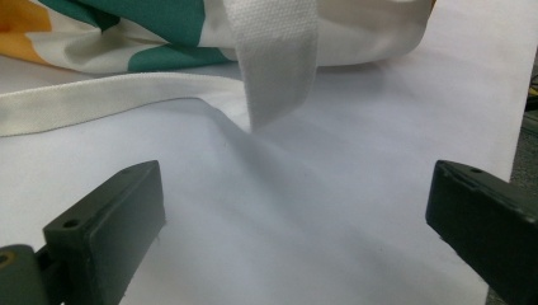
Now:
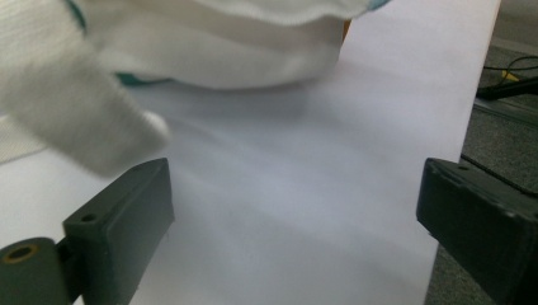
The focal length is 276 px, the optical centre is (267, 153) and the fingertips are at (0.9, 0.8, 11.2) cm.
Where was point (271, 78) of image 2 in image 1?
[361, 56]
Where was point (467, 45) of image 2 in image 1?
[519, 40]
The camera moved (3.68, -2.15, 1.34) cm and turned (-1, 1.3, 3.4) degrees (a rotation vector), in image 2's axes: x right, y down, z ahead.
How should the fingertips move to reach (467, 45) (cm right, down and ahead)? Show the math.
Same point in image 1: (519, 40)
Lens distortion: small
Corrected for the turn = (519, 40) rotated by (1, -1.3, -3.4) degrees = (502, 22)
Parallax in x = 502 - 467 = 35 px
Pixels from centre = 502 - 267 = 235 px
Depth = (focal length * move right - pixels from centre * move ahead) / parallax = (276 * 3.68 - 235 * 1.34) / 35 = (1015.68 - 314.9) / 35 = 700.78 / 35 = 20.0 cm
Right of the camera = (x - centre x) * depth / focal length = (467 - 267) * 20.0 / 276 = 14.5 cm
Down from the camera = (y - centre y) * depth / focal length = (45 - 153) * 20.0 / 276 = -7.8 cm
Offset = (right, down, depth) - fingertips = (14.5, -7.8, 20.0) - (0.9, 0.8, 11.2) = (13.6, -8.6, 8.8) cm
Would the fingertips close on that exact spot? no
